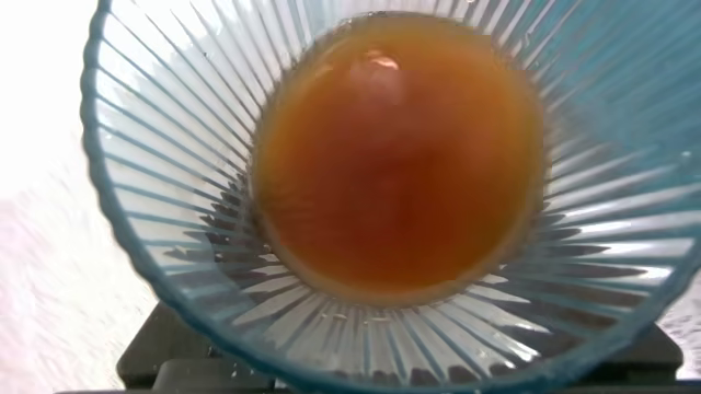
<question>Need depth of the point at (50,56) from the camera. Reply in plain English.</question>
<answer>The distance between the lens and the point at (50,56) is 42.8 centimeters.</answer>
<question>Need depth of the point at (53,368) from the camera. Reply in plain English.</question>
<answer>The distance between the lens and the point at (53,368) is 36.8 centimeters.</answer>
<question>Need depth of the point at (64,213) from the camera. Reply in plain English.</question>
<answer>The distance between the lens and the point at (64,213) is 39.0 centimeters.</answer>
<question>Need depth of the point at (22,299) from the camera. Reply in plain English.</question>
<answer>The distance between the lens and the point at (22,299) is 39.6 centimeters.</answer>
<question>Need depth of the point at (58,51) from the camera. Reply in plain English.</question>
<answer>The distance between the lens and the point at (58,51) is 42.5 centimeters.</answer>
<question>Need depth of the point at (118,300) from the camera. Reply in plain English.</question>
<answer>The distance between the lens and the point at (118,300) is 34.9 centimeters.</answer>
